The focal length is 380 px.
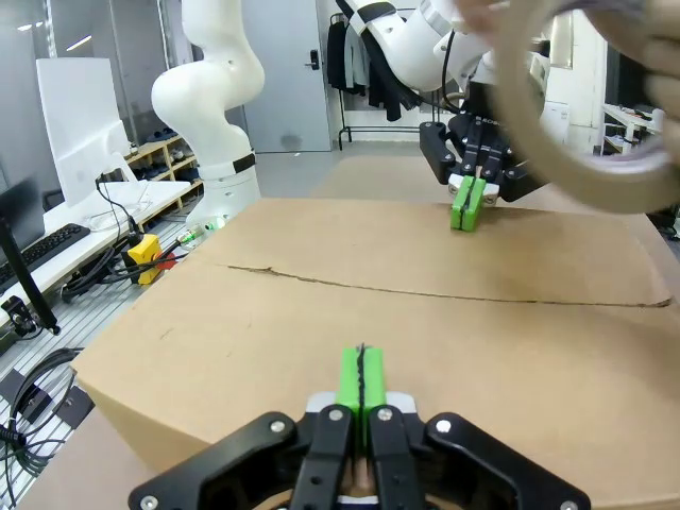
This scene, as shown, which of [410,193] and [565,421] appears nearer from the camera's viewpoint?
[565,421]

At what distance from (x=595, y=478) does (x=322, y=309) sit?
16.0cm

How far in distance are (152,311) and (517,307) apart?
0.22 m

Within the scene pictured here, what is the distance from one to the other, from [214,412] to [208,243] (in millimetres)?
168

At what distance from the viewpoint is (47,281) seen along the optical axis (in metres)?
0.64

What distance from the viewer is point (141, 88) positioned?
2.73 meters

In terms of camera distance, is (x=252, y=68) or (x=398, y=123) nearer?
(x=252, y=68)

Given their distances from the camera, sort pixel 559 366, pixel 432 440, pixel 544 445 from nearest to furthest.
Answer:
pixel 432 440
pixel 544 445
pixel 559 366

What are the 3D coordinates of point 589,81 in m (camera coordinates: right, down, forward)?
(2.411, -1.794, 2.811)

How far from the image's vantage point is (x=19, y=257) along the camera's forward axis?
1.364 ft

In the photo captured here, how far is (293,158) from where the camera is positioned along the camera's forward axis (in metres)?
3.67

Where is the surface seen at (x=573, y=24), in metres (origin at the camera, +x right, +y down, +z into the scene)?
(2.202, -2.285, 2.581)

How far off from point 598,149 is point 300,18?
2916mm

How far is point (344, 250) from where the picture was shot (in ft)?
0.86

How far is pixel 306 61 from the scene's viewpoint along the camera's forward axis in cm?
327.9

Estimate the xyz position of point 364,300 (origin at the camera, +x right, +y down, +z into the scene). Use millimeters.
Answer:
(13, 19, 214)

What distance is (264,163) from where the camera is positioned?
3.67 m

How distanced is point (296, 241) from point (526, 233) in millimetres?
174

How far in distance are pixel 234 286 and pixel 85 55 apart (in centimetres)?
308.5

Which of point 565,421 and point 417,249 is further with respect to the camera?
point 417,249

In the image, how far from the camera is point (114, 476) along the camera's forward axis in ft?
0.72

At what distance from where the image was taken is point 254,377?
6.67 inches

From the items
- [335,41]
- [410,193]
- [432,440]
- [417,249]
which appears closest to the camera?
[432,440]
